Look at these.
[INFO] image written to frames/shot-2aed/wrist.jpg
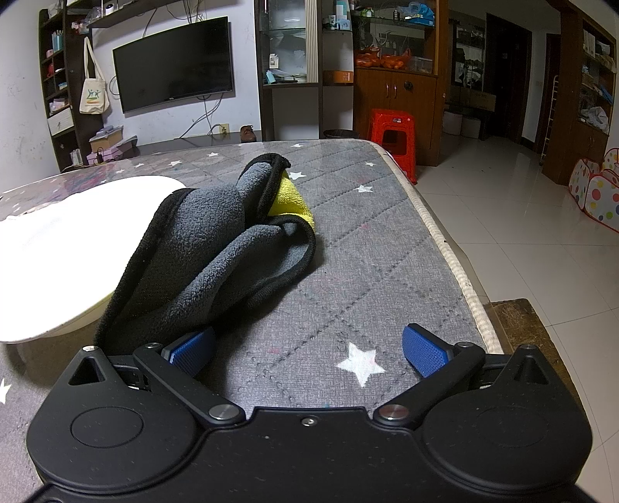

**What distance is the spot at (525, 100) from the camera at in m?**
3.01 meters.

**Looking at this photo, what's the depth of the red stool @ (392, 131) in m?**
1.80 meters.

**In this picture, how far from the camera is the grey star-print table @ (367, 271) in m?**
0.20 meters.

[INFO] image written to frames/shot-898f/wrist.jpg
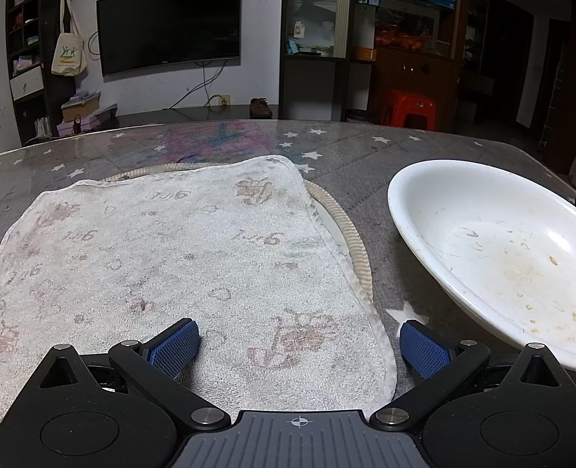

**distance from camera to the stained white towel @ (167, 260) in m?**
0.20 meters.

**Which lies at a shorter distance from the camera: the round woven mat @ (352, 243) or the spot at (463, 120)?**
The round woven mat @ (352, 243).

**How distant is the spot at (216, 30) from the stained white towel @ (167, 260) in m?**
2.08 meters.

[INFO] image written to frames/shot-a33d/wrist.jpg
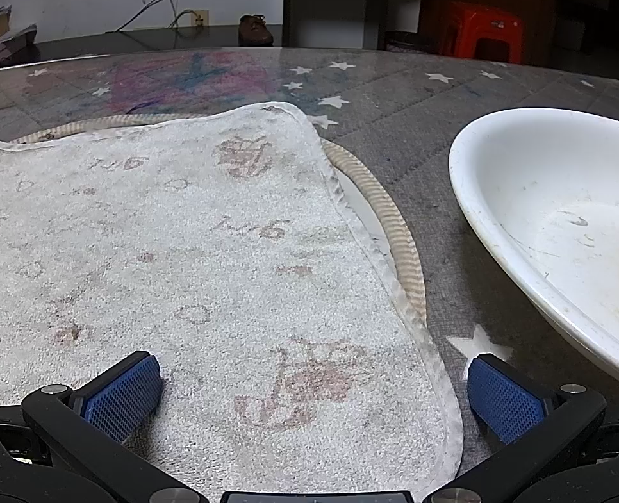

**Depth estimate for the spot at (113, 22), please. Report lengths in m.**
1.92 meters.

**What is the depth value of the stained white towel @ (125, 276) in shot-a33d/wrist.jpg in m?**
0.19 meters.

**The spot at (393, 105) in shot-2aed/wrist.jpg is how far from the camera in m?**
1.91 meters.

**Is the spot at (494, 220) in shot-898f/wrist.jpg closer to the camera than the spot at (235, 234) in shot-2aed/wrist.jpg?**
No.

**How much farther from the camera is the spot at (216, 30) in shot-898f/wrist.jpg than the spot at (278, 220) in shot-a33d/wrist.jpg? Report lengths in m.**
1.50 meters.

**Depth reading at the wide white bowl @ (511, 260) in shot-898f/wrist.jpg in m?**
0.20 meters.

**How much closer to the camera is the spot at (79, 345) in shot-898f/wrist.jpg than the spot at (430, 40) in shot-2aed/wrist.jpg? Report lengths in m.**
1.55 meters.

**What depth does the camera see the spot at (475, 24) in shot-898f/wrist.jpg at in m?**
2.96 meters.

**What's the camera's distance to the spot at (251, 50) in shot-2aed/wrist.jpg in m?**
1.71 meters.

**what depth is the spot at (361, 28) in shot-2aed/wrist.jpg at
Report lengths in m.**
1.66 meters.

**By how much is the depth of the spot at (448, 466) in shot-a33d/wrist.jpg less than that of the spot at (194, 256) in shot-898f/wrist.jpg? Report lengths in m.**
0.08 meters.

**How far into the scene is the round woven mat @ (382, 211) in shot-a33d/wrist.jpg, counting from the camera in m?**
0.23 meters.

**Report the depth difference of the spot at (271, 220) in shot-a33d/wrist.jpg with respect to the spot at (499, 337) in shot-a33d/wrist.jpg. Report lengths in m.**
0.05 meters.

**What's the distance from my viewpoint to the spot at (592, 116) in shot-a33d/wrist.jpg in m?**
0.25 meters.

